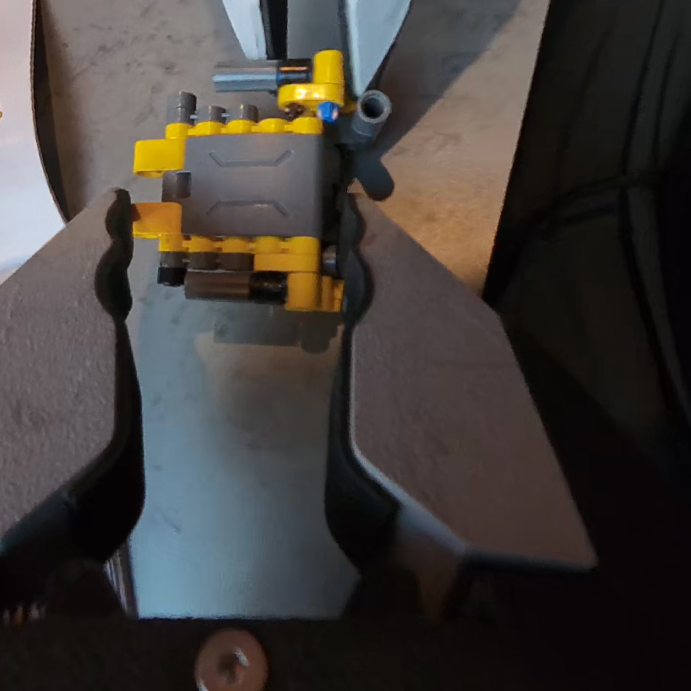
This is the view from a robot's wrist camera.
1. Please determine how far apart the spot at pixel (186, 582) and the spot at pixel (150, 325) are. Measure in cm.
6.6
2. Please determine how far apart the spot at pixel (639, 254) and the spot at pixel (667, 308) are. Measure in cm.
2.3
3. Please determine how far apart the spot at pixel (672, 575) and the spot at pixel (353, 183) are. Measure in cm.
11.7
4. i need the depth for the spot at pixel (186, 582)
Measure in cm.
15.5
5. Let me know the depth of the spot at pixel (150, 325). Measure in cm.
16.4
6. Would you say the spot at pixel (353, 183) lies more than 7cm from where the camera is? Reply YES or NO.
YES
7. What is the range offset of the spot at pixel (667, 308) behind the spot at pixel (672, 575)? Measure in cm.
17.2
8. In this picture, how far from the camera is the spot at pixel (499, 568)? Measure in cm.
7.0
